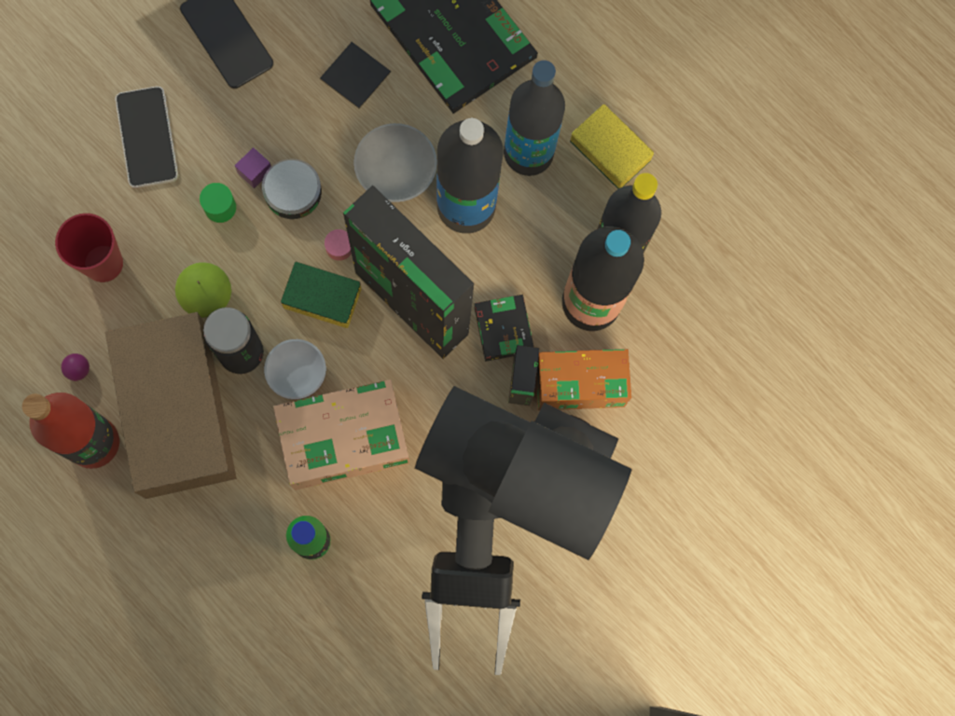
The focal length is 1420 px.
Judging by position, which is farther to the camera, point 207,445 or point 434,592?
point 207,445

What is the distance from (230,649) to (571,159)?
2.842ft

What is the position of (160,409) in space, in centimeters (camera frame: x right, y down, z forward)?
(-43.4, 7.1, 193.9)

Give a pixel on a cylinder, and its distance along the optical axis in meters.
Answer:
(217, 202), 2.047 meters

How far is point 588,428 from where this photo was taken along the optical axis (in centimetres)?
190.5

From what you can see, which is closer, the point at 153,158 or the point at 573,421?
the point at 573,421

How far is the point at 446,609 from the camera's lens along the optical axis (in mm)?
1981

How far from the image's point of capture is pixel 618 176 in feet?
6.838

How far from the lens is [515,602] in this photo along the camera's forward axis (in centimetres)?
162.9

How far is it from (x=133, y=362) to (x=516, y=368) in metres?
0.528

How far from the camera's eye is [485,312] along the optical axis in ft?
6.698

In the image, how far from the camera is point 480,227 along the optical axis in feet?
6.837

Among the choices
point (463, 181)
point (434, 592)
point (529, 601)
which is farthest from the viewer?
point (529, 601)

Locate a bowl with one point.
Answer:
[395,161]

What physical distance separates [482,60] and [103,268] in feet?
2.096

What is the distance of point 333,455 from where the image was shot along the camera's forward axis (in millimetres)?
1948

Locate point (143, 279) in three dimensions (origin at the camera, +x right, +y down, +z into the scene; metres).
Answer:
(-0.488, -0.115, 2.065)

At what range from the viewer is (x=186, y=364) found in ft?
6.409

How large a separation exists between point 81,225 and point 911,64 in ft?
4.147
